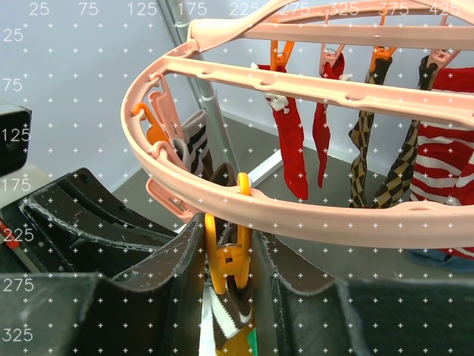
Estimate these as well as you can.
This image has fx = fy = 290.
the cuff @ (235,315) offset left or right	0.3 centimeters right.
